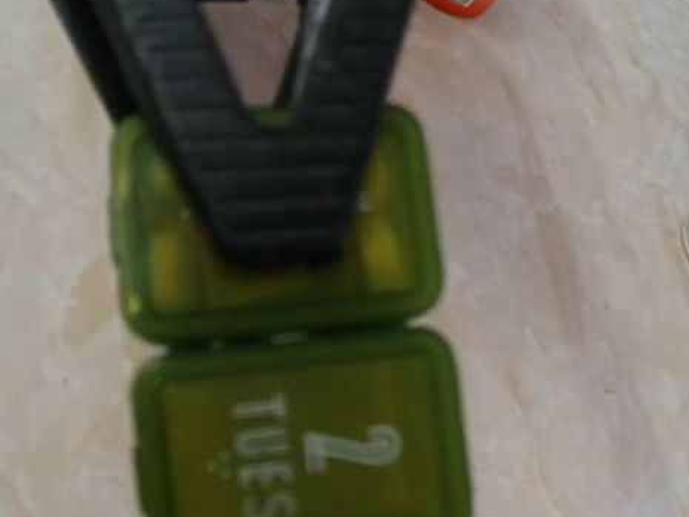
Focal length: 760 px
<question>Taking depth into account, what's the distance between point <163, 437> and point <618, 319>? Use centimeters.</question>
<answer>Roughly 25.6 cm.</answer>
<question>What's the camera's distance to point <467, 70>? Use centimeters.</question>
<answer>Looks like 32.4 cm.</answer>
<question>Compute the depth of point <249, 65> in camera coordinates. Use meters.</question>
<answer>0.266 m or so.</answer>
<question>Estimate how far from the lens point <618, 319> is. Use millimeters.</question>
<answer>302 mm from the camera.</answer>
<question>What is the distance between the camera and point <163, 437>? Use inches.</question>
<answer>Roughly 3.3 in.</answer>
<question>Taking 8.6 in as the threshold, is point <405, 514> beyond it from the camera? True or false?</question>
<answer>False.</answer>
